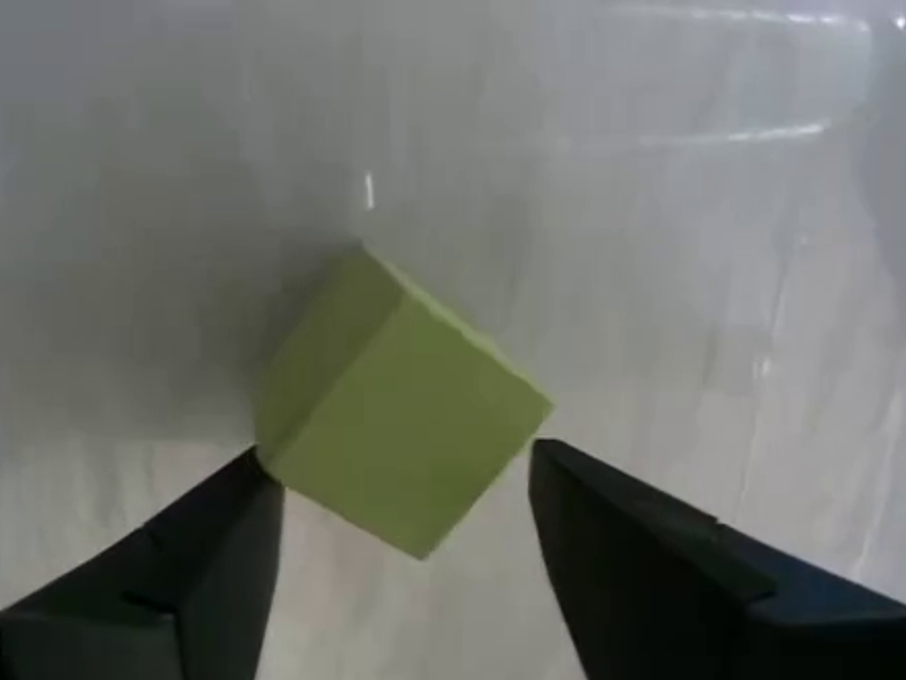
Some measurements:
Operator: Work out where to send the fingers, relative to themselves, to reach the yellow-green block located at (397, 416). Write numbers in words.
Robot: one centimetre to the left; two centimetres up; one centimetre back
